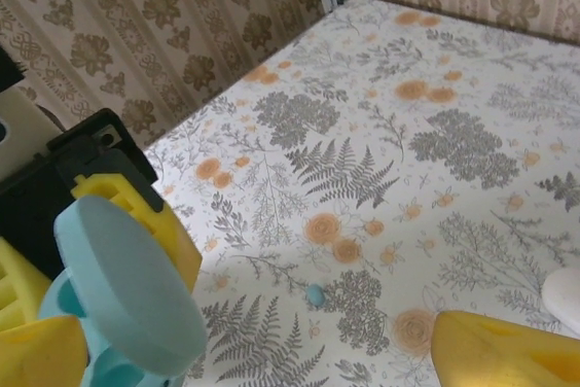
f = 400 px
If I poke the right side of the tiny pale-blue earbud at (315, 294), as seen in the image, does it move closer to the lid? yes
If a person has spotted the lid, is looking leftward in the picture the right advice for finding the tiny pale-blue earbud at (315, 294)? no
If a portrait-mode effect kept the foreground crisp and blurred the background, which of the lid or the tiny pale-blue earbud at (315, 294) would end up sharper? the lid
